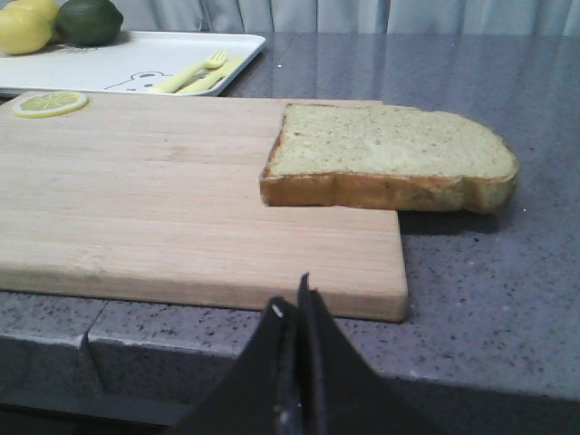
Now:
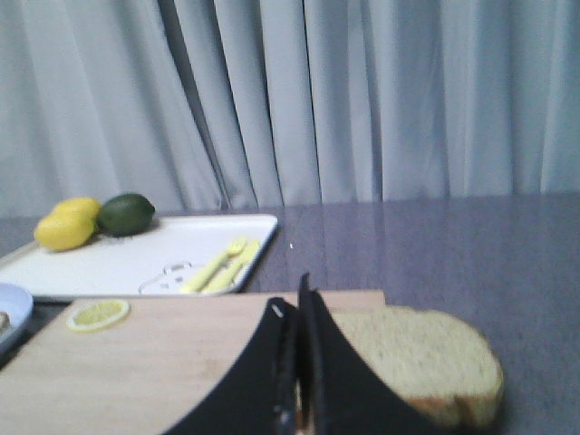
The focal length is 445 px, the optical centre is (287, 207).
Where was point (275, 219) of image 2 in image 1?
[262, 40]
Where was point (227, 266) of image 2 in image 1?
[203, 77]
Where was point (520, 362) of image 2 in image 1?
[530, 170]
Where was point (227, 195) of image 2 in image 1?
[209, 16]
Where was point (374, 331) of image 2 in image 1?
[371, 123]
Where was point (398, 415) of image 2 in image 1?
on the gripper
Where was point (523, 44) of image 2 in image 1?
out of view
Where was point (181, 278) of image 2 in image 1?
[151, 84]
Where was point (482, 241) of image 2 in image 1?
[495, 71]
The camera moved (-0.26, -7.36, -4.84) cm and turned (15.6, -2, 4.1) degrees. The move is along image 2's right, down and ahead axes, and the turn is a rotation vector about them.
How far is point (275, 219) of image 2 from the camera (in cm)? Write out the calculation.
In image 1: (262, 40)
Lens distortion: small
With the camera's turn undone = (262, 40) rotated by (-15.6, 2, -4.1) degrees = (272, 170)
Disparity in y = 170 − 219 = -49 px
Pixels from centre = 170 − 207 = -37 px
Depth = (focal length × move down − pixels from centre × move ahead) / disparity = (445 × (-7.36) − (-37) × (-4.84)) / (-49) = (-3275.2 − 179.08) / (-49) = -3454.28 / (-49) = 70.5 cm
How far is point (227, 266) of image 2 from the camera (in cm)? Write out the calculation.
In image 1: (203, 77)
Lens distortion: small
With the camera's turn undone = (203, 77) rotated by (-15.6, 2, -4.1) degrees = (218, 207)
Disparity in y = 207 − 266 = -59 px
Pixels from centre = 207 − 207 = 0 px
Depth = (focal length × move down − pixels from centre × move ahead) / disparity = (445 × (-7.36) − 0 × (-4.84)) / (-59) = (-3275.2 − 0) / (-59) = -3275.2 / (-59) = 55.5 cm
